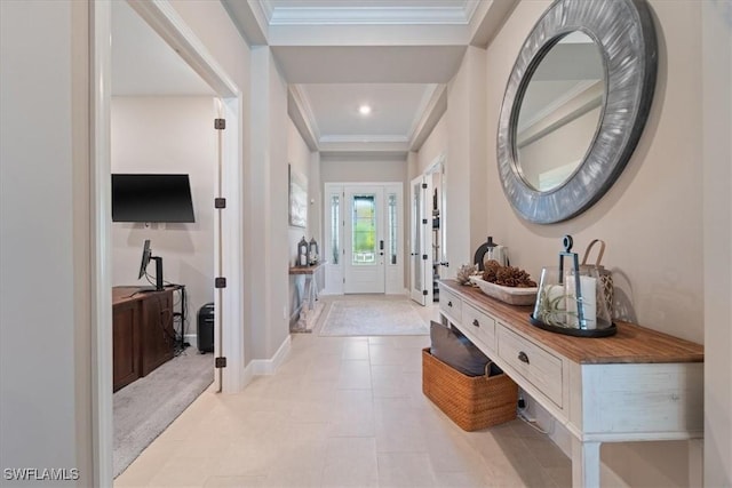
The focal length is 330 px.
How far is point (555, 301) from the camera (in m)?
1.241
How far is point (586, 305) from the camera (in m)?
1.168
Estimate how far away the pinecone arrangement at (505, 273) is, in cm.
178.8
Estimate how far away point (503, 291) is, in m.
1.628
